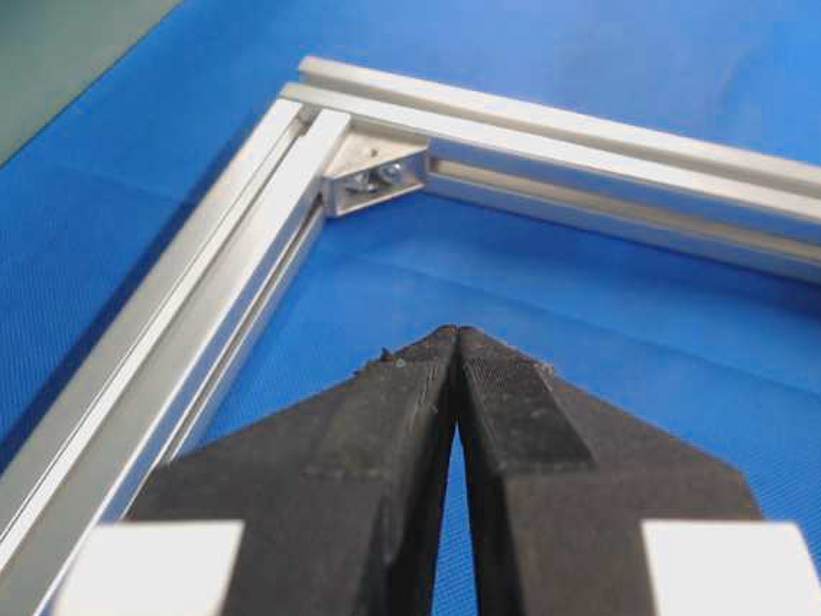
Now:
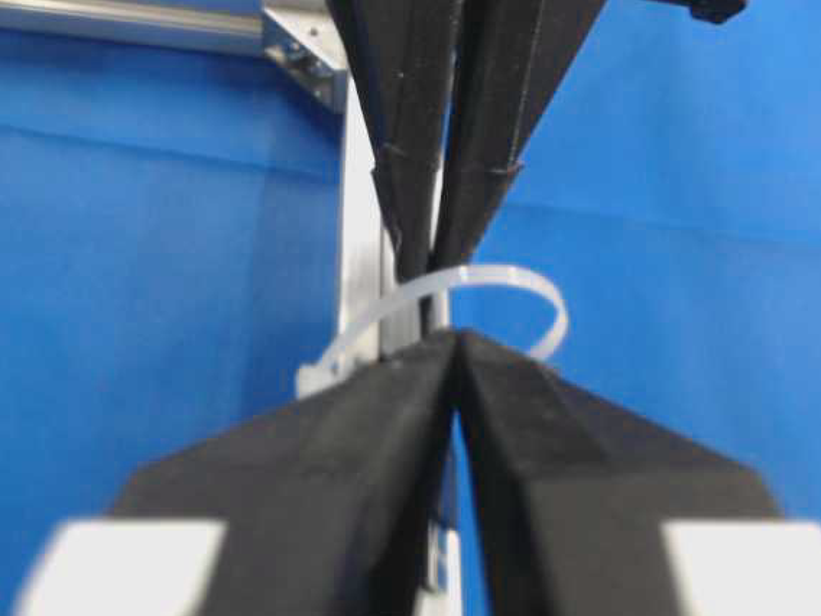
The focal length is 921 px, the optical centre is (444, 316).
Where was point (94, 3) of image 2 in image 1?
[760, 236]
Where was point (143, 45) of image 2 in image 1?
[793, 278]
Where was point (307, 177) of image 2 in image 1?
out of view
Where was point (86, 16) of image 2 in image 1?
[751, 248]
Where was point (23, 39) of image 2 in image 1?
[681, 260]
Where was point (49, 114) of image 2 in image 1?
[716, 344]
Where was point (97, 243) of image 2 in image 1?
[782, 494]
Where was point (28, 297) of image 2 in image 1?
hidden
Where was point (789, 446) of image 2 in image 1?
out of view
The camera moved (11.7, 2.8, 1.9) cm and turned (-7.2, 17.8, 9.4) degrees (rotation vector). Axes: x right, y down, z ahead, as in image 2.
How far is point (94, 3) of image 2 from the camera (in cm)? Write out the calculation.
Match in image 1: (760, 236)
Lens distortion: small
With the camera's turn undone = (760, 236) rotated by (7.2, -17.8, -9.4) degrees = (441, 98)
Parallax in x = 441 − 94 = 347 px
Pixels from centre = 441 − 444 = -3 px
Depth = (focal length × move right − pixels from centre × move ahead) ÷ parallax = (921 × 11.7 − (-3) × 1.9) ÷ 347 = (10775.7 − (-5.7)) ÷ 347 = 10781.4 ÷ 347 = 31.1 cm
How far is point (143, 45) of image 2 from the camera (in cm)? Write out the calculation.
Match in image 1: (793, 278)
Lens distortion: small
With the camera's turn undone = (793, 278) rotated by (7.2, -17.8, -9.4) degrees = (476, 135)
Parallax in x = 476 − 143 = 333 px
Pixels from centre = 476 − 444 = 32 px
Depth = (focal length × move right − pixels from centre × move ahead) ÷ parallax = (921 × 11.7 − 32 × 1.9) ÷ 333 = (10775.7 − 60.8) ÷ 333 = 10714.9 ÷ 333 = 32.2 cm
